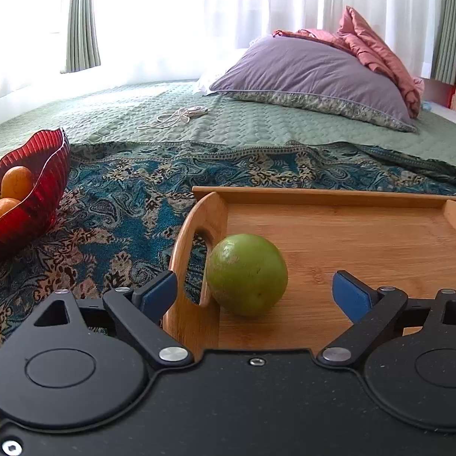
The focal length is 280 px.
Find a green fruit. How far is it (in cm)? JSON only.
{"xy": [246, 274], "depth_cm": 17.2}
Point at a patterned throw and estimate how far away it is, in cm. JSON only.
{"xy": [116, 209], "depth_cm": 30.2}
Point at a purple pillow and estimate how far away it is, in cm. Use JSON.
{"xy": [314, 71], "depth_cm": 80.9}
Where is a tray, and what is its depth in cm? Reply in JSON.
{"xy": [351, 239], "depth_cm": 28.0}
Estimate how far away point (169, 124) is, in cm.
65.4
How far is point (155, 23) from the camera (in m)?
1.234
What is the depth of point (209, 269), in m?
0.180
